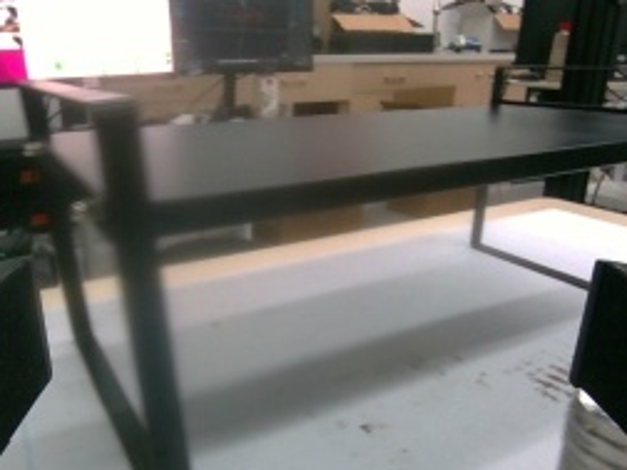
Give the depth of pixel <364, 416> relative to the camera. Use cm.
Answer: 30.8 cm
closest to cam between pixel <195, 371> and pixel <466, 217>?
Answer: pixel <195, 371>
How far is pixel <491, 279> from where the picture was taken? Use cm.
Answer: 50.7 cm
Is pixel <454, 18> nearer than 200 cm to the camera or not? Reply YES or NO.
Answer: NO
